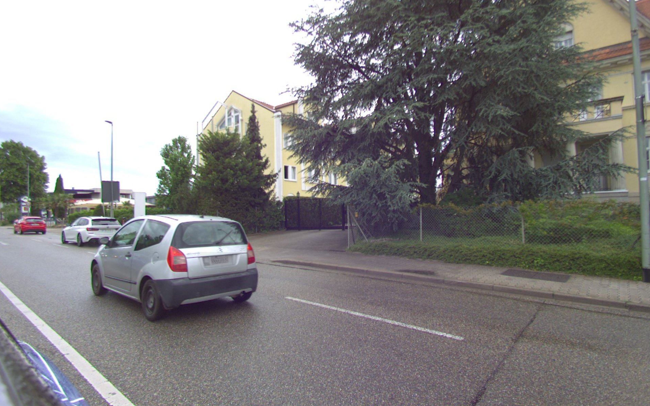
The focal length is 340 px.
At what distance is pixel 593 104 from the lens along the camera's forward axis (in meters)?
9.88

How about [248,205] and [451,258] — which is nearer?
[451,258]

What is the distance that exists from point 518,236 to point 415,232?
356 cm

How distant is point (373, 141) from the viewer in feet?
41.1

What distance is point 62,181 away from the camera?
4488cm

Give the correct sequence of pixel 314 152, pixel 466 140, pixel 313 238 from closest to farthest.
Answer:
pixel 466 140, pixel 314 152, pixel 313 238

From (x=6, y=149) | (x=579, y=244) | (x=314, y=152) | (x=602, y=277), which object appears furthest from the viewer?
(x=6, y=149)

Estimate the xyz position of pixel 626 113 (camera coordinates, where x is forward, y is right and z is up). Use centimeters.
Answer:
(1746, 1523, 442)

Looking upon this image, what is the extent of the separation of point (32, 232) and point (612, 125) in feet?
127

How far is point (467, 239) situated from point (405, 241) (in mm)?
2228

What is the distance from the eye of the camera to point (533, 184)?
12956mm

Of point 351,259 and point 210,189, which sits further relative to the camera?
point 210,189

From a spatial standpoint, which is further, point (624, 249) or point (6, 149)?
point (6, 149)

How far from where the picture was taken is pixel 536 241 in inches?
382

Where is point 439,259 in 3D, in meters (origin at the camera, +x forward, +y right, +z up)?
(9.82, 3.29, -1.57)

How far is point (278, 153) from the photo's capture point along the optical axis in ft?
108

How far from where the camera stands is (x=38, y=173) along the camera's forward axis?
76.4 metres

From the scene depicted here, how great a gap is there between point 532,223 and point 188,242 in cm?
898

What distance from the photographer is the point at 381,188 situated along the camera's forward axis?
1122 centimetres

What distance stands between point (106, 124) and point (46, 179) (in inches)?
2648

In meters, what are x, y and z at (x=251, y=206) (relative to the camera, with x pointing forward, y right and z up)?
(20.00, -4.34, -0.18)

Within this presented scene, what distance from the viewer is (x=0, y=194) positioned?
235 ft

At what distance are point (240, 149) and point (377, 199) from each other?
10.5m
